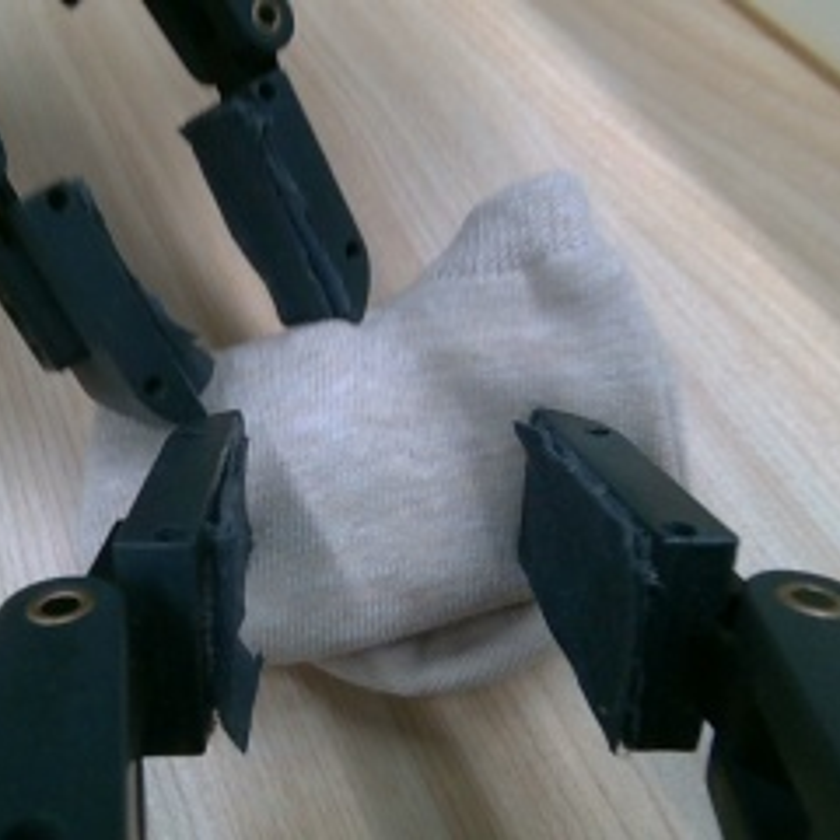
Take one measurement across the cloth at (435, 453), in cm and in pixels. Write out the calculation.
Physical size: about 5.7 cm
Edge pixels: (362, 325), (548, 650)
Size in pixels = sqrt((548 - 362)^2 + (650 - 325)^2) = 374 px
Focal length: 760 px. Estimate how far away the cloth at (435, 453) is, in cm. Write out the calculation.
Depth = focal length * physical size / size in pixels = 760 * 5.7 / 374 = 11.6 cm
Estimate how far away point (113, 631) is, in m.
0.060
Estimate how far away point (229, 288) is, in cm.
16.3
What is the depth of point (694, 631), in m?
0.066
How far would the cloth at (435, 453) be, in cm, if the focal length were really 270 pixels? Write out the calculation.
Depth = focal length * physical size / size in pixels = 270 * 5.7 / 374 = 4.1 cm
